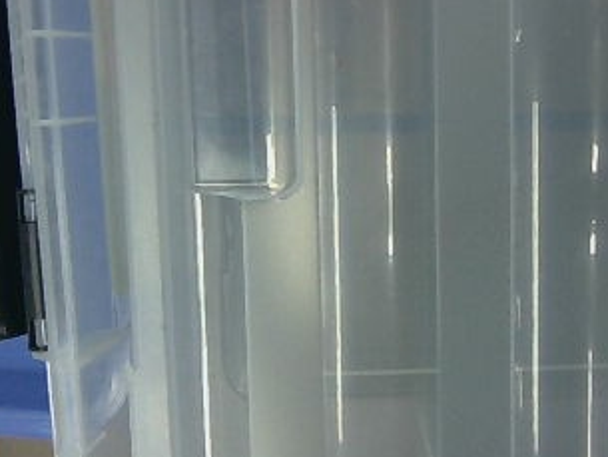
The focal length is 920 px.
If you stretched a string from pixel column 12, row 116 straight to pixel column 22, row 290, how long would it be? Answer in a sentence. The estimated distance from pixel column 22, row 290 to pixel column 12, row 116 is 6.0 cm.
Depth-wise, pixel column 20, row 388 or pixel column 2, row 68: which comes first? Answer in a sentence. Weighing pixel column 20, row 388 against pixel column 2, row 68 for camera distance, the nearer is pixel column 2, row 68.
From the camera, how far is pixel column 22, row 290? Answer in a sentence. The camera sees pixel column 22, row 290 at a depth of 32.9 cm.
From where this photo was taken, how far away is pixel column 12, row 116? Answer in a sentence. From the lens, pixel column 12, row 116 is about 32.3 cm away.
Could you work out the distance between pixel column 2, row 68 and pixel column 20, row 388? Answer in a sentence. The estimated distance from pixel column 20, row 388 to pixel column 2, row 68 is 21.8 cm.
